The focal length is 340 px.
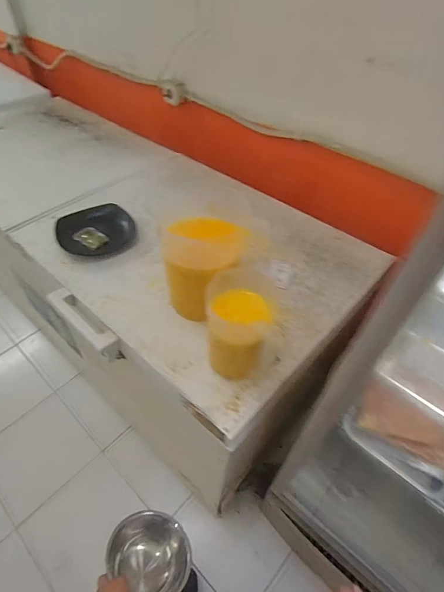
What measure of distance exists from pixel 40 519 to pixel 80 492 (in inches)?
7.86

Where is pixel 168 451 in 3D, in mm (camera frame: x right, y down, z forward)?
(-265, 760, 1587)

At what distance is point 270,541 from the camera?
1.38 m

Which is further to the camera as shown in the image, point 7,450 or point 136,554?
point 7,450

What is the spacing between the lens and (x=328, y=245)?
3.701 ft

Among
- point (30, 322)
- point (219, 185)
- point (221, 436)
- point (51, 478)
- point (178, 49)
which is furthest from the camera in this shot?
point (30, 322)

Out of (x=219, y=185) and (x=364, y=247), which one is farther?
(x=219, y=185)

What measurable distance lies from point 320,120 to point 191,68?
597 millimetres

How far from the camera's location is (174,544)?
2.283 feet

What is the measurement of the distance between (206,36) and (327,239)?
100.0cm

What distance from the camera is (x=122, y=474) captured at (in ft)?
5.27

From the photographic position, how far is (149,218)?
3.808ft

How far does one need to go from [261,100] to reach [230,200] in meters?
0.66

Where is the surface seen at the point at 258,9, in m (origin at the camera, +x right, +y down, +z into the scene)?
(0.133, -1.070, 1.353)

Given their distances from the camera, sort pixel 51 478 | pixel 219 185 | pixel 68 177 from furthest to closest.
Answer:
pixel 68 177
pixel 51 478
pixel 219 185

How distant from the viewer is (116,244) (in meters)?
1.11

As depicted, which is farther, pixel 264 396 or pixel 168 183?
pixel 168 183

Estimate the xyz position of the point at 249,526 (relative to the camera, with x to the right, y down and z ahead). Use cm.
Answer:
(11.8, 99.6, 140.4)

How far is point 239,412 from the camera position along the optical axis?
0.72m

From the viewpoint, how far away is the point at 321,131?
1571mm

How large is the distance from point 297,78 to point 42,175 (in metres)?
1.33

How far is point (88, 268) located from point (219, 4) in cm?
114.8

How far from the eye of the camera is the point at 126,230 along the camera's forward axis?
1135 millimetres
